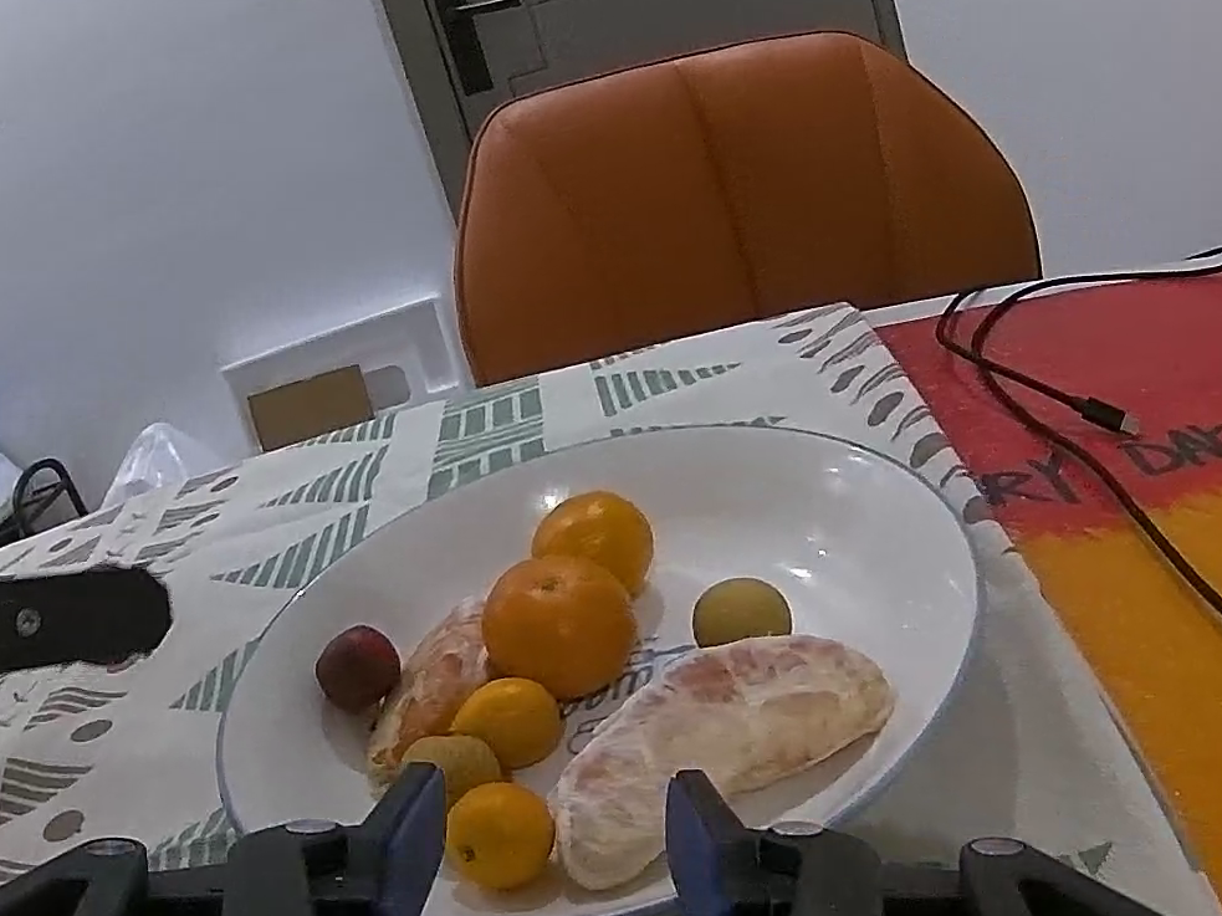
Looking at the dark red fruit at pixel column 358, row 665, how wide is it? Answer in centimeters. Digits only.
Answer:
2.3
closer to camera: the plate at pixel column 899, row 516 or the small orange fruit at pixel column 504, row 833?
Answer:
small orange fruit
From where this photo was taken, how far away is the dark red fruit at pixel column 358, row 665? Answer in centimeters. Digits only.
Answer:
26.0
